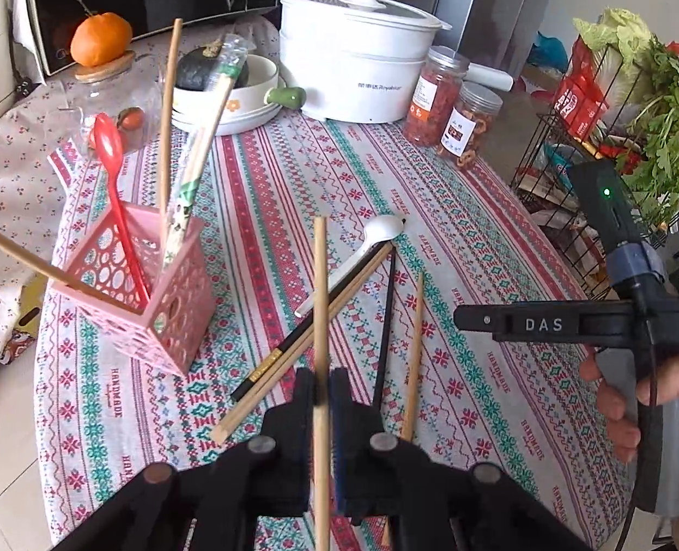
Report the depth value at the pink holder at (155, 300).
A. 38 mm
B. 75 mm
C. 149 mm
C. 149 mm
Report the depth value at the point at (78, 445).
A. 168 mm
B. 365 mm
A. 168 mm
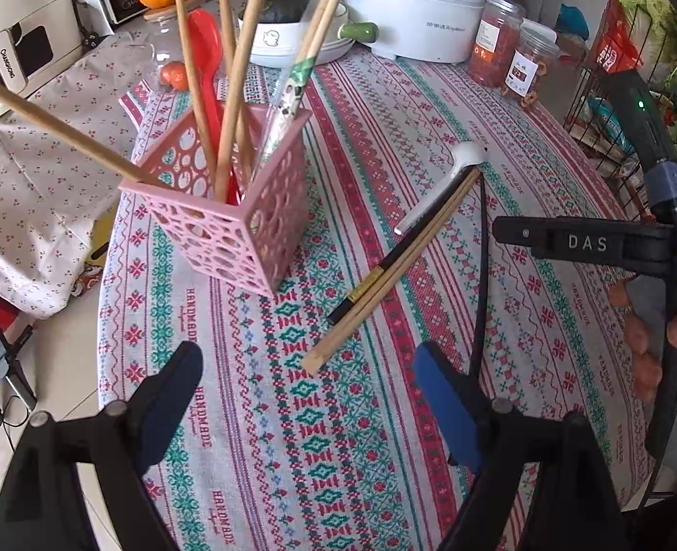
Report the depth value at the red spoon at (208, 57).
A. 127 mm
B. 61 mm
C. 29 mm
A. 127 mm
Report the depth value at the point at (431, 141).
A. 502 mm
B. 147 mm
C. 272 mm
C. 272 mm
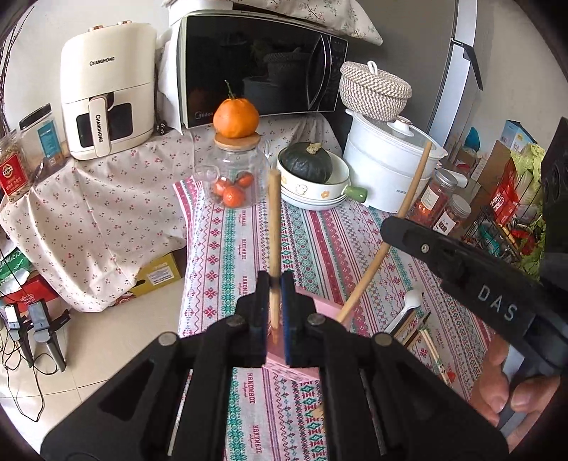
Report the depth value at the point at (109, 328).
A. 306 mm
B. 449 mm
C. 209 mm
B. 449 mm
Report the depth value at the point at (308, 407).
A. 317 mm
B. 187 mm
B. 187 mm
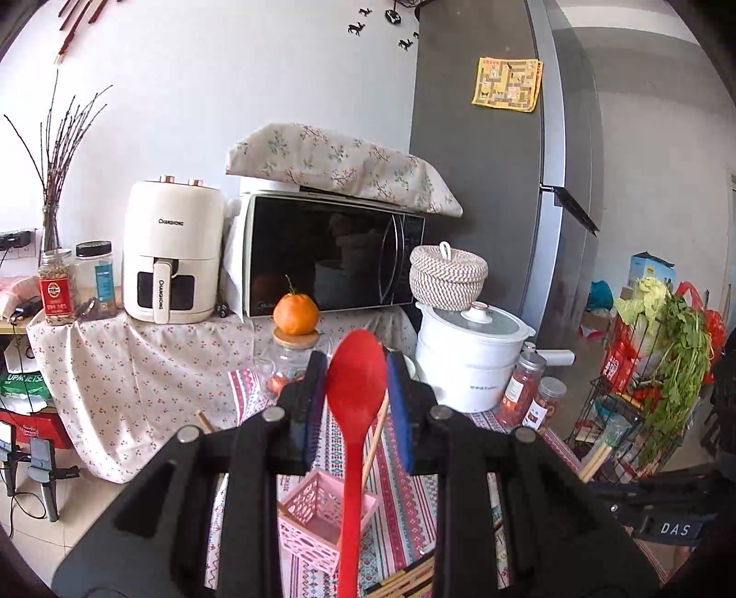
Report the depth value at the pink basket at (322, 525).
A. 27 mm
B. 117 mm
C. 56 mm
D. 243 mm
D. 243 mm
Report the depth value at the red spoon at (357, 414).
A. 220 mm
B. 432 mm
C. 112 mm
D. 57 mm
C. 112 mm
